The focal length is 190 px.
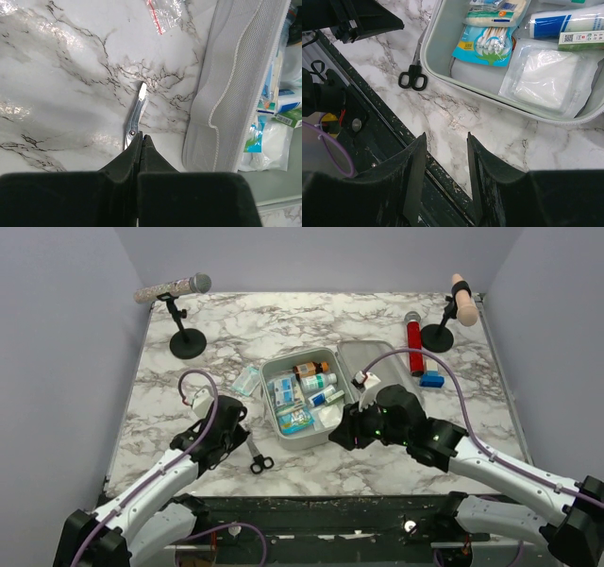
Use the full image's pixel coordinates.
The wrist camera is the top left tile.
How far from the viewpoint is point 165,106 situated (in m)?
0.215

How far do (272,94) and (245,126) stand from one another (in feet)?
0.344

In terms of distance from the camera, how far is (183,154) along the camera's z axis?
0.238 meters

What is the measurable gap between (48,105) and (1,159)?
0.198 ft

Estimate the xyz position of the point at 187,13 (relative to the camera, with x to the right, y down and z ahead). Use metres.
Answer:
(0.038, -0.110, 0.198)

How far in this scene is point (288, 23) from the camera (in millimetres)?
229

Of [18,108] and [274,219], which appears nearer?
[18,108]

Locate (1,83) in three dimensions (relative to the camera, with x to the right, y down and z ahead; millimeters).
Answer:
(-120, -26, 145)

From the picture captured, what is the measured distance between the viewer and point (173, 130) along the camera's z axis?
22.8 centimetres

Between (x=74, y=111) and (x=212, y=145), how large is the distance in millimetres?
138

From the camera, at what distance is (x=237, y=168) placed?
16.5 centimetres

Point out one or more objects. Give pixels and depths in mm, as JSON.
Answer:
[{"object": "scissors", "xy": [137, 108], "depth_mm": 198}]

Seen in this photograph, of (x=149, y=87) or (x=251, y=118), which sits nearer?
(x=251, y=118)

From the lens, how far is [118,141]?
0.200m

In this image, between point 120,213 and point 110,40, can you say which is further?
point 110,40

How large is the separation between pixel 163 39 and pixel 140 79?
4.9 centimetres

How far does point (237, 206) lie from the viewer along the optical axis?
0.030m

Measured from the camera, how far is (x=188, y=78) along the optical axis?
0.219 metres
